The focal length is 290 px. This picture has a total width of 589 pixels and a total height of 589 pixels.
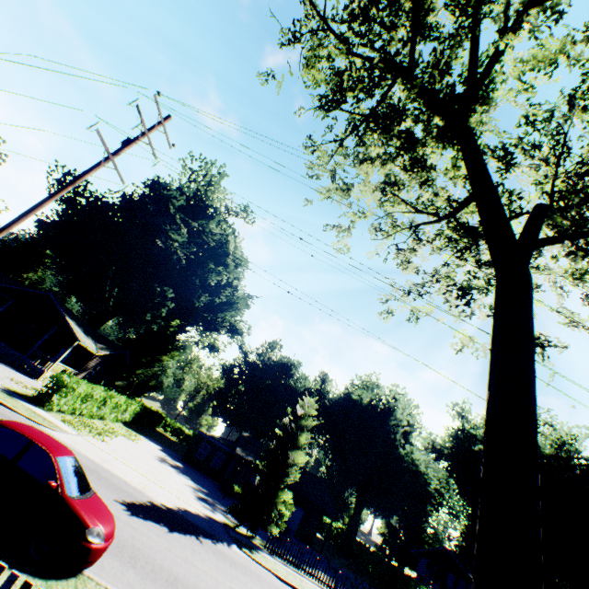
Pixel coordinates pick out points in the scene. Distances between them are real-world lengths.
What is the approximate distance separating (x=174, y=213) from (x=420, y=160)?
100 ft

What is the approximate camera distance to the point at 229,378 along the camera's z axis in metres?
58.1

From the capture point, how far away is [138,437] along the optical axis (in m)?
29.7

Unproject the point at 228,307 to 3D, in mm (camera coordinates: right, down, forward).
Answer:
(-11542, 2341, 51656)

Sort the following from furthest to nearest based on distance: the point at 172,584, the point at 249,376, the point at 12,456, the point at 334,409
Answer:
the point at 249,376, the point at 334,409, the point at 172,584, the point at 12,456

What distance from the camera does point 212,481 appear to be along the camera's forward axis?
3070cm

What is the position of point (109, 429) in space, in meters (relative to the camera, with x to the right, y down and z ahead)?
(-15.06, 10.95, 23.92)

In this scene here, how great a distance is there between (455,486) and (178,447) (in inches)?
1516

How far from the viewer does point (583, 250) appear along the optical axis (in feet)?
24.6

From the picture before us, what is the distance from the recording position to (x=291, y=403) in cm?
5041

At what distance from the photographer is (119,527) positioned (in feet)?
31.4

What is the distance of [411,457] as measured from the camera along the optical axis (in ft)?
112

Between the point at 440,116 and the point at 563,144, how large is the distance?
13.7ft

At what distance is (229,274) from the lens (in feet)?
145

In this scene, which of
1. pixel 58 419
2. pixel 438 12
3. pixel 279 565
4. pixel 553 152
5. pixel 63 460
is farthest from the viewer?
pixel 58 419

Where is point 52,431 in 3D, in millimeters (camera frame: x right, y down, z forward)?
(-12362, 6994, 15070)

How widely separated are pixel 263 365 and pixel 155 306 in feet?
79.2

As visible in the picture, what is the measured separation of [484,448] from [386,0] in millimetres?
10611

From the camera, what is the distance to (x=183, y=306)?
45531 mm

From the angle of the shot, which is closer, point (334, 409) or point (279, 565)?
point (279, 565)

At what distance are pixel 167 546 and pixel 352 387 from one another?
37.7 metres

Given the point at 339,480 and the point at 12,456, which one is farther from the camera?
the point at 339,480

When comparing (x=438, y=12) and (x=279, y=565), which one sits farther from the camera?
(x=279, y=565)
